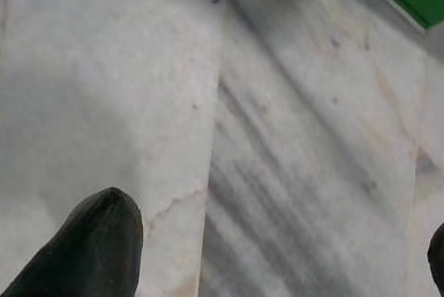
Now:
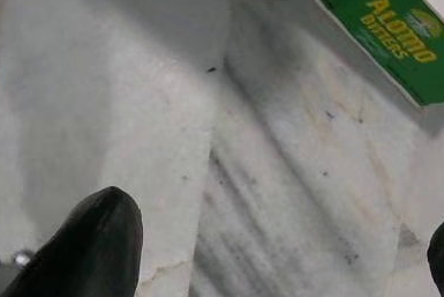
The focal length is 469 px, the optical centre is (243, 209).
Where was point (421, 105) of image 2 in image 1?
[426, 29]
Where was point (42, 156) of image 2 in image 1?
[54, 88]
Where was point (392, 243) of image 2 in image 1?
[410, 170]
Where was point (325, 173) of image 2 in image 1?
[335, 100]
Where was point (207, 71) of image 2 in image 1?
[211, 2]
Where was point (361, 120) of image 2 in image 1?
[367, 47]
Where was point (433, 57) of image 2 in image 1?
out of view
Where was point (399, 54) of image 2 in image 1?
out of view
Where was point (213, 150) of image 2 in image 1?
[222, 78]
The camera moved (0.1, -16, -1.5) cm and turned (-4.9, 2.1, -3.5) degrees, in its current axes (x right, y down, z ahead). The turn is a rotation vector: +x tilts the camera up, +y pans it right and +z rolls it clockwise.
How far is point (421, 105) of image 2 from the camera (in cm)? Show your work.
In image 1: (426, 29)
Lens distortion: small
Without the rotation = (426, 29) rotated by (4.9, -2.1, 3.5) degrees = (425, -4)
Parallax in y = -4 − 105 = -109 px
Pixels from centre = -4 − 209 = -213 px
Depth = (focal length × move down − pixels from centre × move ahead) ÷ parallax = (469 × (-16) − (-213) × (-1.5)) ÷ (-109) = (-7504 − 319.5) ÷ (-109) = -7823.5 ÷ (-109) = 71.8 cm
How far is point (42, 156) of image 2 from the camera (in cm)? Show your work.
In image 1: (54, 88)
Lens distortion: small
Without the rotation = (54, 88) rotated by (4.9, -2.1, 3.5) degrees = (38, 29)
Parallax in y = 29 − 156 = -127 px
Pixels from centre = 29 − 209 = -180 px
Depth = (focal length × move down − pixels from centre × move ahead) ÷ parallax = (469 × (-16) − (-180) × (-1.5)) ÷ (-127) = (-7504 − 270) ÷ (-127) = -7774 ÷ (-127) = 61.2 cm
